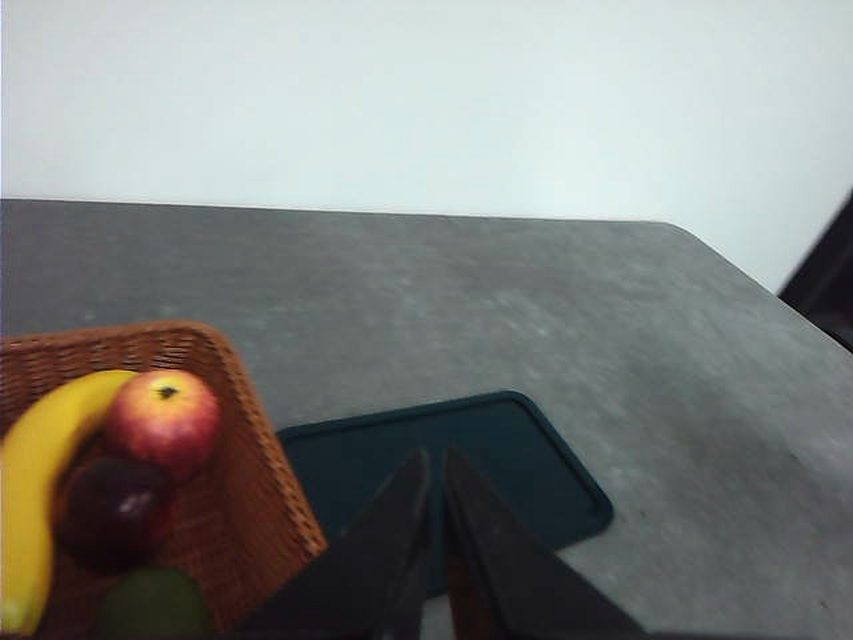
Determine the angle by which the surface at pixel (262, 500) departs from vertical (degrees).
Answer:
approx. 24 degrees
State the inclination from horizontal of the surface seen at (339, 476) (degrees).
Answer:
approx. 0 degrees
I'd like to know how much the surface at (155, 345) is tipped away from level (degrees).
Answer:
approx. 72 degrees
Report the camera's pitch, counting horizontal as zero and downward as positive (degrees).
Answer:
approx. 33 degrees
